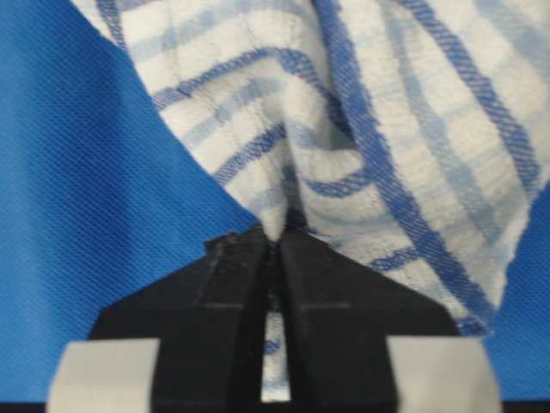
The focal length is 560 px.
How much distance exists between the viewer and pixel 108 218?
0.555 feet

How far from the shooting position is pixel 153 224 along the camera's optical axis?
0.170 metres

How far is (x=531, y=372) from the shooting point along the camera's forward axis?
0.594 feet

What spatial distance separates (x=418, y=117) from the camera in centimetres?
15.4

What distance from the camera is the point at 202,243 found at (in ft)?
0.561

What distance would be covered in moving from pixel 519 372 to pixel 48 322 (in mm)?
151

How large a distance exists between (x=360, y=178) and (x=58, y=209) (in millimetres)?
90

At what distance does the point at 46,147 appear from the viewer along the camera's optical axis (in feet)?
0.542

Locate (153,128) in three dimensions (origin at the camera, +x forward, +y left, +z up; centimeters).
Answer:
(16.6, 3.5, 2.6)

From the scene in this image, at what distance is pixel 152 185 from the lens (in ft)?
0.552

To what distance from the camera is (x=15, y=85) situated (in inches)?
6.39

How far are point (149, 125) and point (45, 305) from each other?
0.064 metres

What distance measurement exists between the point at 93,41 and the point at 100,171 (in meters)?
0.038

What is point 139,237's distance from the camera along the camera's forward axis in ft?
0.559

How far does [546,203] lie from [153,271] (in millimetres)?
124

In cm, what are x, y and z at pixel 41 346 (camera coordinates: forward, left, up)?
(17.4, 7.2, -4.1)

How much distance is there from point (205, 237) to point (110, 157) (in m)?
0.037

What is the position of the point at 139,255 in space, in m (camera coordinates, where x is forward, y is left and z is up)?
(0.171, 0.040, -0.013)
